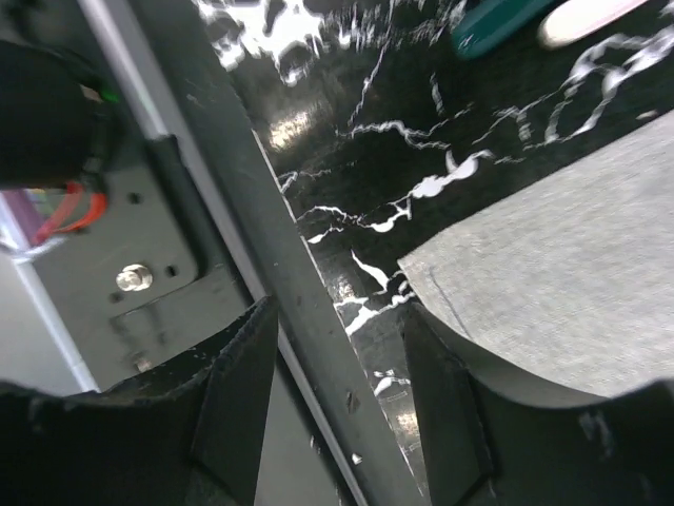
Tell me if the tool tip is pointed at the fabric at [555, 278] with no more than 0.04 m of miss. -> No.
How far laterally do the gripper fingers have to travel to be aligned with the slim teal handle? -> Right: 0.059 m.
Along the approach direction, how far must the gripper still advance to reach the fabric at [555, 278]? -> Approx. 0.024 m.
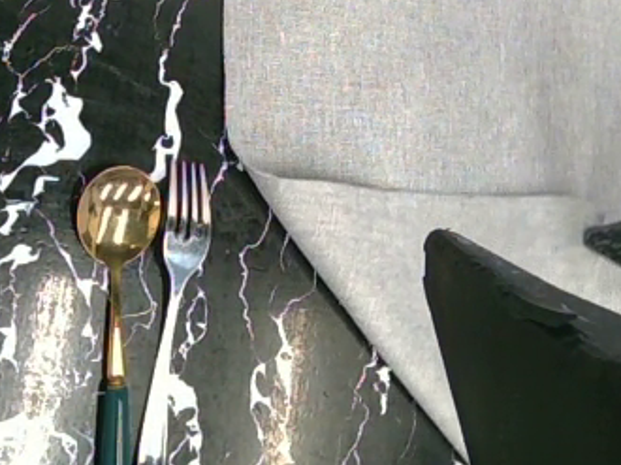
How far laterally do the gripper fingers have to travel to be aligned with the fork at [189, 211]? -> Left: 0.016 m.
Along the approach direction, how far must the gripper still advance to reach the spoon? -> Approx. 0.117 m.
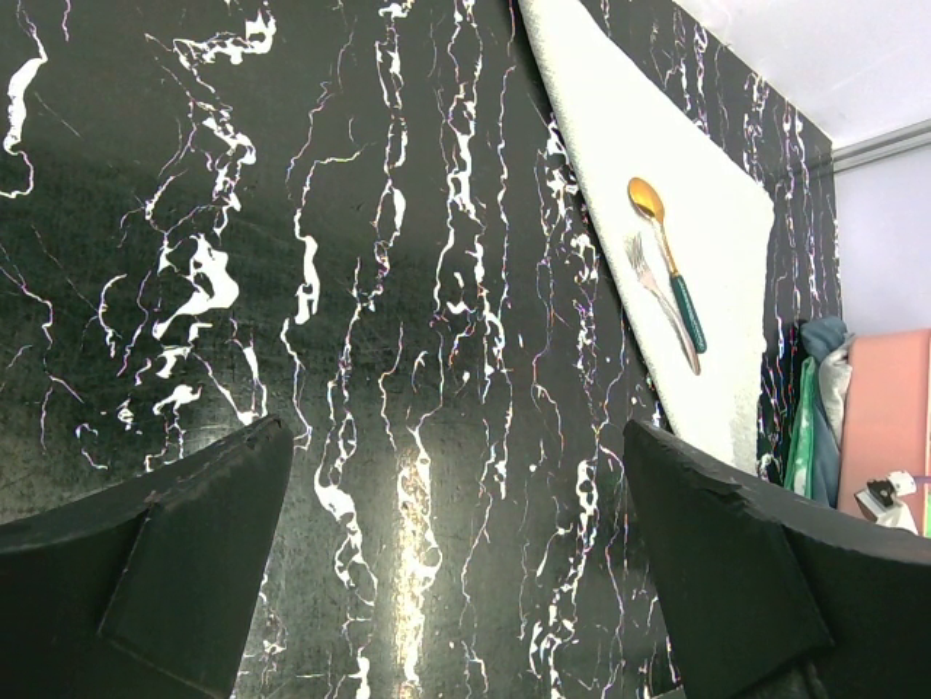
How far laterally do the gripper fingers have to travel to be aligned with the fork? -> Right: 0.154 m.
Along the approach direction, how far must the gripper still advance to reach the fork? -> Approx. 0.330 m.
